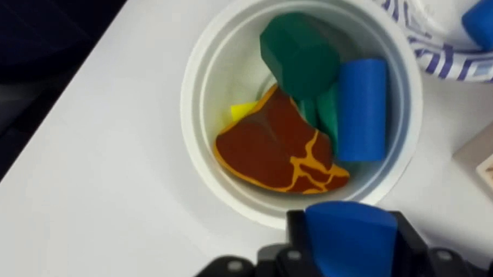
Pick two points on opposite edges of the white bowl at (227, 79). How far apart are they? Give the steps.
Physical size: about 15.4 cm
Edges: (181, 112), (421, 112)
Size in the image = 421 - 181 = 240 px
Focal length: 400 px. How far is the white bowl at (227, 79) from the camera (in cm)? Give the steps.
Depth = focal length * physical size / size in the image = 400 * 15.4 / 240 = 25.7 cm
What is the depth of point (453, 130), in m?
0.301
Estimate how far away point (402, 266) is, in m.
0.149
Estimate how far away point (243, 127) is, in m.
0.269
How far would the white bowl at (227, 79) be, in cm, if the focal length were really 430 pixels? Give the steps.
Depth = focal length * physical size / size in the image = 430 * 15.4 / 240 = 27.6 cm
